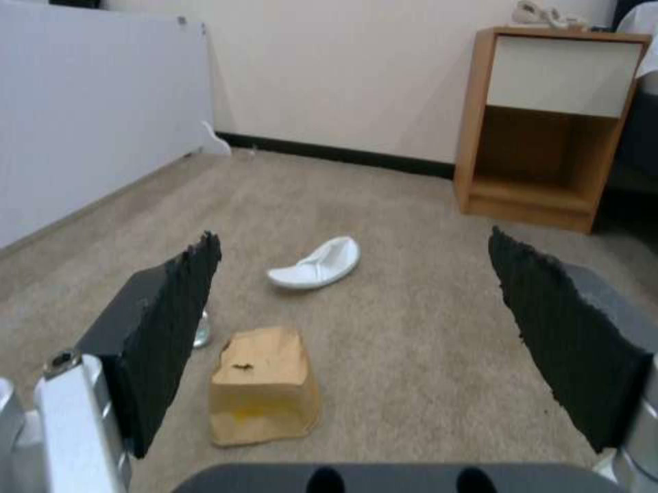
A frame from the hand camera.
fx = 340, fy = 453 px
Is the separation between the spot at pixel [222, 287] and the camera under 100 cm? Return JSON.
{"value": true}
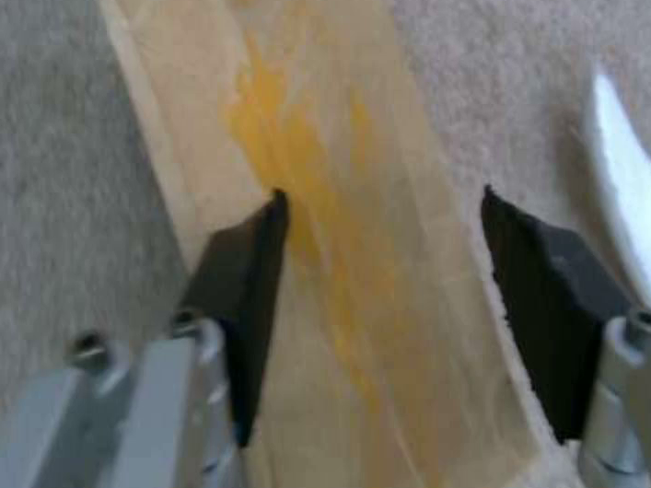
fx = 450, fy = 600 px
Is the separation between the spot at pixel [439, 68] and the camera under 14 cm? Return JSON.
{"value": false}
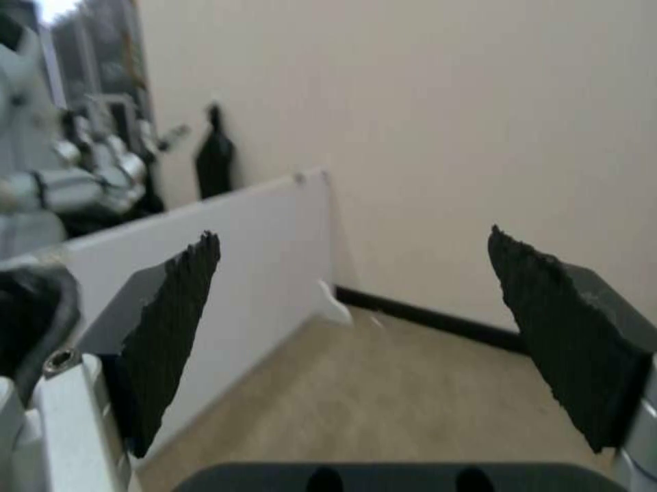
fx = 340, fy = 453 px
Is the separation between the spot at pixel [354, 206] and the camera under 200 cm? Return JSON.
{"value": true}
